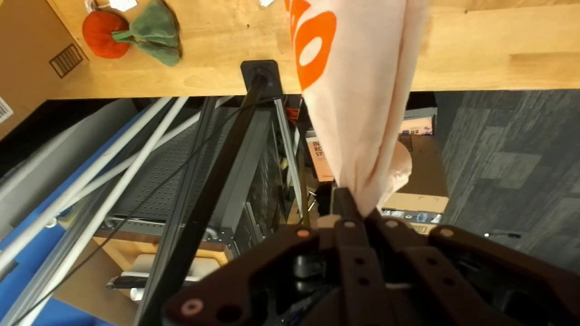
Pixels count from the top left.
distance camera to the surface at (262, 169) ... 144.1 cm
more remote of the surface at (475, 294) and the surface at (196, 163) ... the surface at (196, 163)
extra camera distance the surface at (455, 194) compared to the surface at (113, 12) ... 155.6 cm
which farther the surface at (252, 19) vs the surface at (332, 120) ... the surface at (252, 19)
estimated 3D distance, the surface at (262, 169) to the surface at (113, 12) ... 88.7 cm
